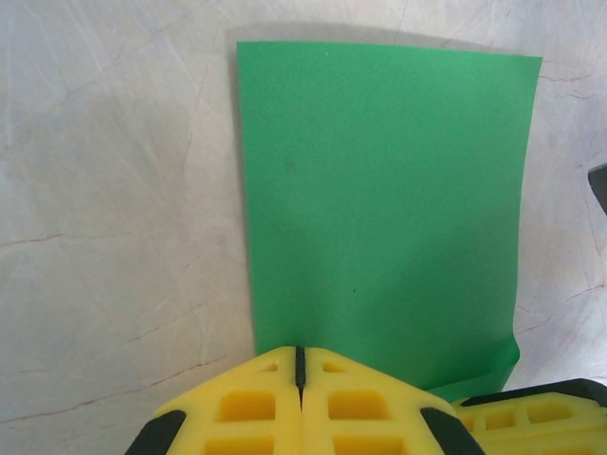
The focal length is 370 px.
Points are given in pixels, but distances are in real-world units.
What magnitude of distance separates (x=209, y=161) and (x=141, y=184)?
14 millimetres

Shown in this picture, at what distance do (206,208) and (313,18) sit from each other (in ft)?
0.157

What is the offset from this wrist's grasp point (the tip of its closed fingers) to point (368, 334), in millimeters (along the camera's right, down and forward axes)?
(19, -6, 11)

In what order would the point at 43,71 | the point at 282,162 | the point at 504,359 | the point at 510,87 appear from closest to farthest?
the point at 43,71, the point at 282,162, the point at 510,87, the point at 504,359

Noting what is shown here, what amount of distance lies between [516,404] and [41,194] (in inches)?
5.04

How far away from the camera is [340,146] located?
88mm

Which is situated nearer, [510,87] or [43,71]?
[43,71]

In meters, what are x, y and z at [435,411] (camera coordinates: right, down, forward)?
(0.023, 0.031, 0.062)

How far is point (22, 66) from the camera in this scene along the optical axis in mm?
61

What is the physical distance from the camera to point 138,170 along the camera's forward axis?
0.235ft

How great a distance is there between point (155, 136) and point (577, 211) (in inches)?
5.87

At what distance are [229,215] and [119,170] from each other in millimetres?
23

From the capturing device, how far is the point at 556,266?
0.456ft

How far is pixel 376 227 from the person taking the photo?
98 millimetres

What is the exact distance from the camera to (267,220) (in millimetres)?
84

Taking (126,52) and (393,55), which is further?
(393,55)

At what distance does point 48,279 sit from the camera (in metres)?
0.068

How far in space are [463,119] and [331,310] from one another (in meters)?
0.065

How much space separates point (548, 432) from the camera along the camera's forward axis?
8.9cm

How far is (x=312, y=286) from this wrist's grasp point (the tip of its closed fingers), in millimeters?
21

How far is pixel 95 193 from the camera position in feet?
0.226

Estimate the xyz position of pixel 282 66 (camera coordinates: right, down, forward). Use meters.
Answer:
(-0.003, -0.035, 0.079)

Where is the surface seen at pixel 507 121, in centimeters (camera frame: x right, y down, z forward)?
(6.5, -3.3, 11.4)

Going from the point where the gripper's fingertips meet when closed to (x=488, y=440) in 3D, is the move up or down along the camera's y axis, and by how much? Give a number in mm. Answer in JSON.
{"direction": "down", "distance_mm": 19}

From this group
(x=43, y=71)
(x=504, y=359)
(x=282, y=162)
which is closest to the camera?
(x=43, y=71)

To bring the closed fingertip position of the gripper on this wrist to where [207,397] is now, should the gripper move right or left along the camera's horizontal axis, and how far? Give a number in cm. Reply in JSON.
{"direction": "left", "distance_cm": 1.7}

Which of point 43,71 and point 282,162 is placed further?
point 282,162
